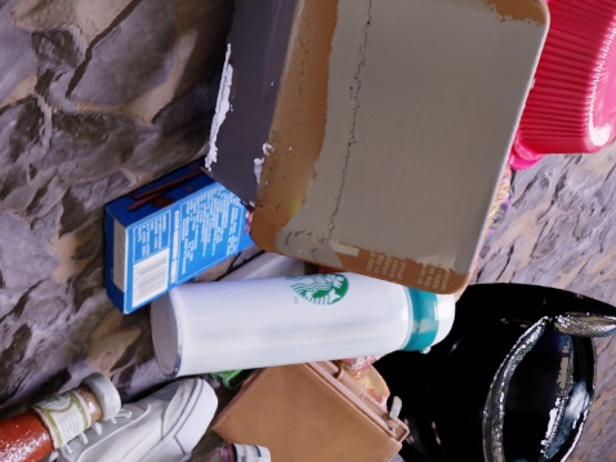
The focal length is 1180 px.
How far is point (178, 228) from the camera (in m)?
0.79
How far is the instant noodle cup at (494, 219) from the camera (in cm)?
99.1
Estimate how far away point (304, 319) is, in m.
0.83
